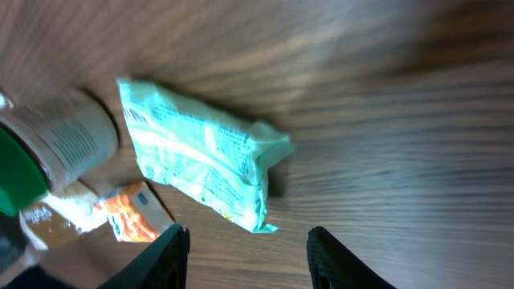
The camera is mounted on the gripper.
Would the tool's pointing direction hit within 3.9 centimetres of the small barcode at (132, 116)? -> no
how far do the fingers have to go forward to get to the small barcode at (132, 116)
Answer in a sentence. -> The fingertips would come level with the small barcode at (132, 116) after a forward move of 8.7 centimetres.
